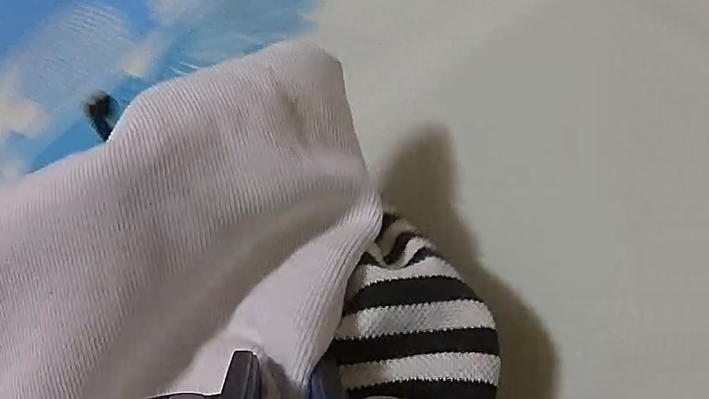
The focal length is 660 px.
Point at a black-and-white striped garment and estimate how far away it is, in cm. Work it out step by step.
Position in the image: (415, 333)
Edges: (346, 300), (493, 318)
Span in the image = √((493 − 346)² + (318 − 300)²) = 148 px
Real span ≈ 3.7 cm
Distance = focal length × real span / span in the image = 660 × 3.7 / 148 = 16.5 cm
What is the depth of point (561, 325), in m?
0.20
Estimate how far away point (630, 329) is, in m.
0.19
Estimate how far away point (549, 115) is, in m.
0.23
